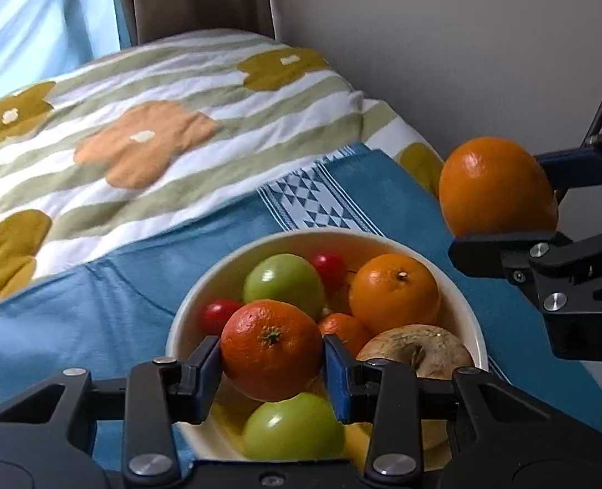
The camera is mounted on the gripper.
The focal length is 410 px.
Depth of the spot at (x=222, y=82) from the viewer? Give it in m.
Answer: About 0.919 metres.
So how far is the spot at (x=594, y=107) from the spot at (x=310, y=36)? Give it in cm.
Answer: It comes to 90.1 centimetres.
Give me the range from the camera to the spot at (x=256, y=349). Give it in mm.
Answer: About 131 millimetres from the camera.
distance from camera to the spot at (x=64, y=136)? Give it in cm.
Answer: The depth is 78.6 centimetres.
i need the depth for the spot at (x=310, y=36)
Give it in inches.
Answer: The depth is 47.4 inches.
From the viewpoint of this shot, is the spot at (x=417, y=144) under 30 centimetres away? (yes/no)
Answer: No
